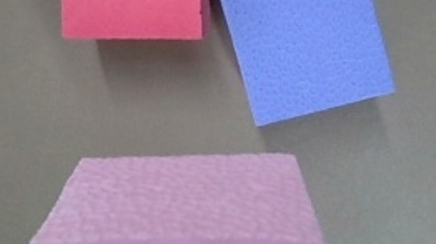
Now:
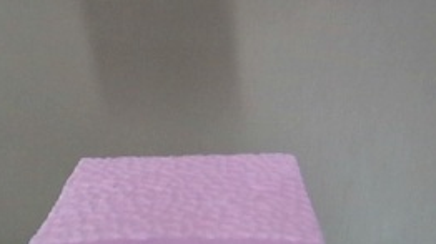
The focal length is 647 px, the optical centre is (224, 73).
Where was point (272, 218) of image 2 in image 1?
moved
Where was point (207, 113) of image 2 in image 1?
out of view
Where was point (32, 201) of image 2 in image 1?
out of view
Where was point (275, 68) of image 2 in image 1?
out of view
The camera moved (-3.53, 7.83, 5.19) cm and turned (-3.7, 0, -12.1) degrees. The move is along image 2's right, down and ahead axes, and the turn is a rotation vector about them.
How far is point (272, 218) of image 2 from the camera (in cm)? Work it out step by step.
In image 1: it moved, so can't triangulate
Estimated depth ≈ 13.1 cm
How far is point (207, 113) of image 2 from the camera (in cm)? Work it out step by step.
In image 1: out of view, so can't triangulate
Estimated depth ≈ 30.3 cm
